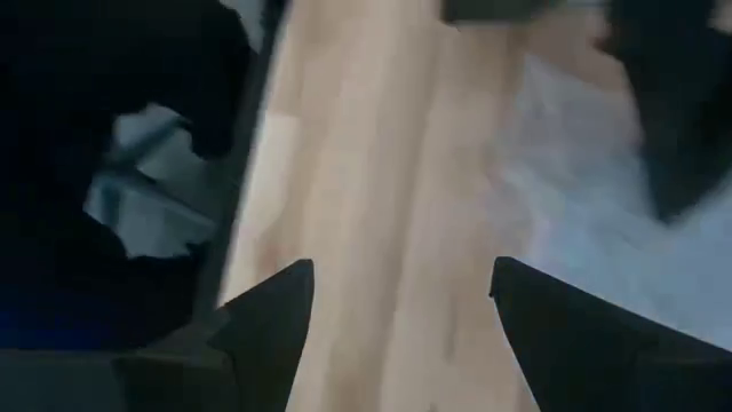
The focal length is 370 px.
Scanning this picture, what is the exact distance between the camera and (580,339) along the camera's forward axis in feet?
0.23

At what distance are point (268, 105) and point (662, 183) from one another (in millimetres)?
277

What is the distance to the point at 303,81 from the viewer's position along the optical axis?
1.033 ft

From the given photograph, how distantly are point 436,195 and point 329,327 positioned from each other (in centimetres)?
12.1

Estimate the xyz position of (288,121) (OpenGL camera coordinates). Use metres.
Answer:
(-0.066, 0.072, -0.311)

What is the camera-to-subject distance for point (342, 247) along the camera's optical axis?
0.892ft

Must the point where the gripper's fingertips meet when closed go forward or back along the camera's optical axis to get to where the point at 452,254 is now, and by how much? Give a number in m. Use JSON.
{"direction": "forward", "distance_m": 0.145}

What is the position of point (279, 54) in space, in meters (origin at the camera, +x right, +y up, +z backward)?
(-0.076, 0.134, -0.324)

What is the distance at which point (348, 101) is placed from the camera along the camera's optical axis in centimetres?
30.3

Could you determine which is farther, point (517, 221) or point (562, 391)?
point (517, 221)

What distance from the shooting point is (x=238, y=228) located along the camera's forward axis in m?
0.29

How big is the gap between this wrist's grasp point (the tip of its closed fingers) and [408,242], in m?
0.15

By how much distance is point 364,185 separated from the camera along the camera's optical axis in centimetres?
28.4

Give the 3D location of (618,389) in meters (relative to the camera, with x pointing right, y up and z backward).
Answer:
(0.042, -0.030, -0.061)

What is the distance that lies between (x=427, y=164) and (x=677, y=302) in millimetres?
182

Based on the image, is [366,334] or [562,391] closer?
[562,391]

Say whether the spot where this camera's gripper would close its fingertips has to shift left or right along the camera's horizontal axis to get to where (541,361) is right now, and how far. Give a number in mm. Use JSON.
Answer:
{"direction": "right", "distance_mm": 28}

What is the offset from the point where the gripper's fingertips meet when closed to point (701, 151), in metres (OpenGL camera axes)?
(0.102, 0.037, -0.014)

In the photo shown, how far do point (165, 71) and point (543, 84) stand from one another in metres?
0.34

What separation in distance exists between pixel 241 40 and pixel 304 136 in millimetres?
119

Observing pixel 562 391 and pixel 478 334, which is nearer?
pixel 562 391

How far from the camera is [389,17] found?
307 mm

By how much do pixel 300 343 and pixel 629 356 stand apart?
0.227ft

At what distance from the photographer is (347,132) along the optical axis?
29.9cm

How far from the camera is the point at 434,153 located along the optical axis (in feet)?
0.91
